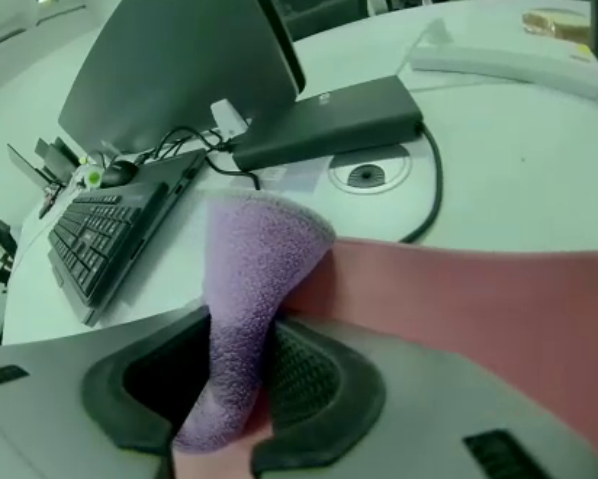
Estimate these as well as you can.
[request] How far off is point (237,221) from whoever took this picture in m? Just the number.
[reply] 0.092
[request] how far away is point (289,347) from the camera in this shot
I need it in m. Just the number.
[reply] 0.084
[request] What is the direct line distance between point (289,347) and point (215,308) in m? Just the number.
[reply] 0.033
